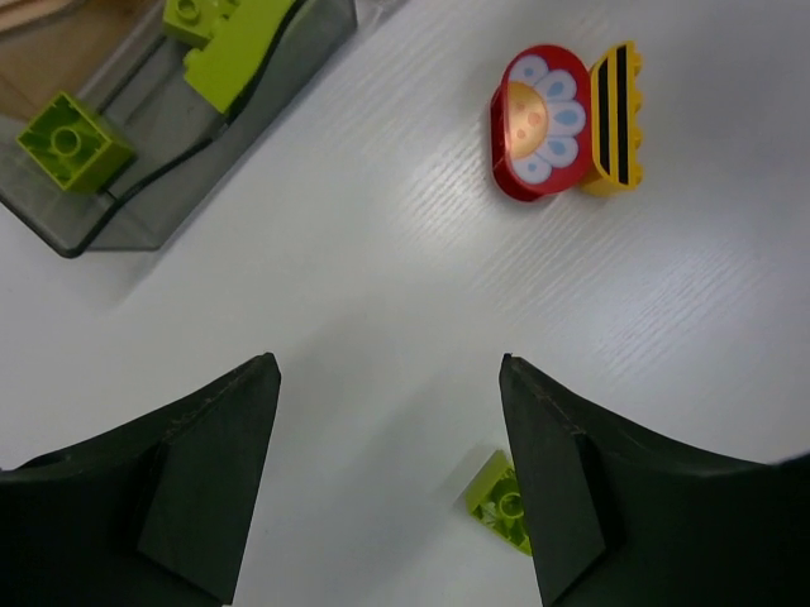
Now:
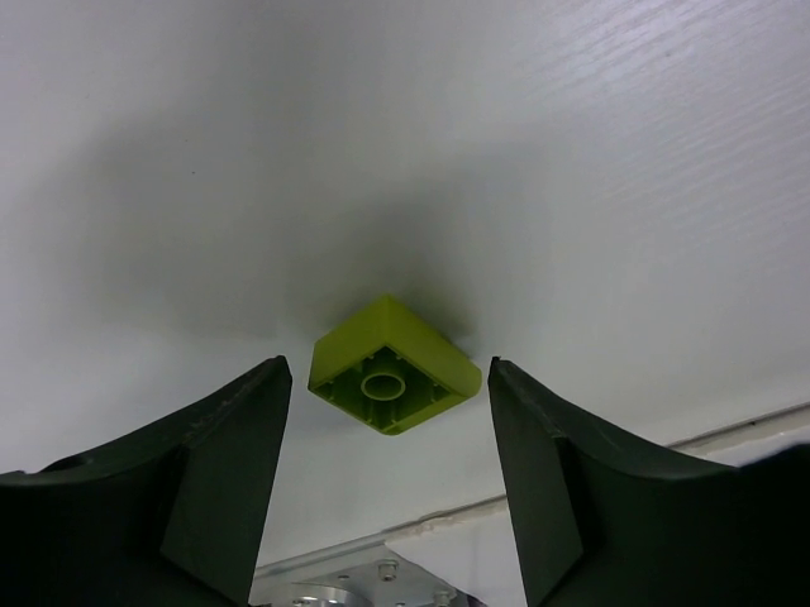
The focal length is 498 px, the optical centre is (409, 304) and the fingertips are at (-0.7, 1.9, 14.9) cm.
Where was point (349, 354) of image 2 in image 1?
[492, 481]
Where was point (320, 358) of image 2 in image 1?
[475, 488]
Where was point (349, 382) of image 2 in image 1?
[495, 509]
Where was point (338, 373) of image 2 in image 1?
[485, 497]
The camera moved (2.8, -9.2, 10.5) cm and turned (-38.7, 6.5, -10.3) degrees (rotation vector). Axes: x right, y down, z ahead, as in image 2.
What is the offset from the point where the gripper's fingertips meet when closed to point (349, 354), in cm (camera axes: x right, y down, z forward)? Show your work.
In image 1: (492, 481)
Lens distortion: small
Corrected for the turn = (492, 481) rotated by (38.7, -6.5, 10.3) degrees = (431, 140)
Parallax in y = 140 − 354 = -214 px
Pixels from centre = 140 − 304 = -164 px
Depth = (focal length × move down − pixels from centre × move ahead) / parallax = (498 × (-9.2) − (-164) × 10.5) / (-214) = (-4581.6 − (-1722)) / (-214) = -2859.6 / (-214) = 13.4 cm
Right of the camera = (x − centre x) × depth / focal length = (349 − 409) × 13.4 / 498 = -1.6 cm
Down from the camera = (y − centre y) × depth / focal length = (354 − 304) × 13.4 / 498 = 1.3 cm
Offset = (right, down, depth) − fingertips = (-1.6, 1.3, 13.4) − (-0.7, 1.9, 14.9) = (-0.9, -0.6, -1.5) cm
If I closed now, would that point be between the fingertips? maybe
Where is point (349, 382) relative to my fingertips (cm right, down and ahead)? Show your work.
In image 1: (495, 509)
Lens distortion: small
Corrected for the turn = (495, 509) rotated by (38.7, -6.5, 10.3) degrees = (428, 166)
Parallax in y = 166 − 382 = -216 px
Pixels from centre = 166 − 304 = -138 px
Depth = (focal length × move down − pixels from centre × move ahead) / parallax = (498 × (-9.2) − (-138) × 10.5) / (-216) = (-4581.6 − (-1449)) / (-216) = -3132.6 / (-216) = 14.5 cm
Right of the camera = (x − centre x) × depth / focal length = (349 − 409) × 14.5 / 498 = -1.7 cm
Down from the camera = (y − centre y) × depth / focal length = (382 − 304) × 14.5 / 498 = 2.3 cm
Offset = (right, down, depth) − fingertips = (-1.7, 2.3, 14.5) − (-0.7, 1.9, 14.9) = (-1.0, 0.4, -0.4) cm
If I closed now, would that point be between the fingertips? yes
